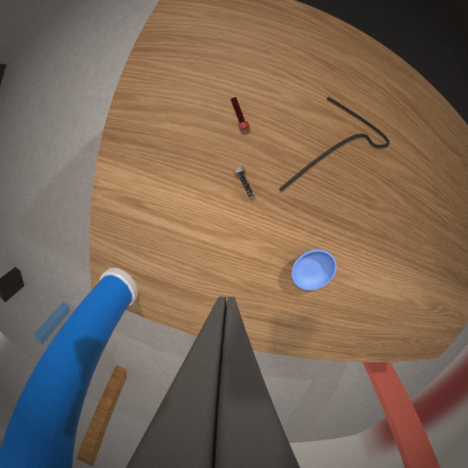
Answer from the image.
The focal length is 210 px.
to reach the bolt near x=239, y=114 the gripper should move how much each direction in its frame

Right: 0.1cm / up: 8.8cm / forward: 25.2cm

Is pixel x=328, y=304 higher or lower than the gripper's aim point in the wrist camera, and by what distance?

Down: 25.6cm

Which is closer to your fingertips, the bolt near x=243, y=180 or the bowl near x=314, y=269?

The bolt

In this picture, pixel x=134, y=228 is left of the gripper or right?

Left

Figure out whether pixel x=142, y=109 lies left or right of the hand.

Left

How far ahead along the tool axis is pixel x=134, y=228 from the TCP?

23.6cm

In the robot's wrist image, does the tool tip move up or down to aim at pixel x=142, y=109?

Up

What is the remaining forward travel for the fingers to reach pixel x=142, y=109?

26.9cm

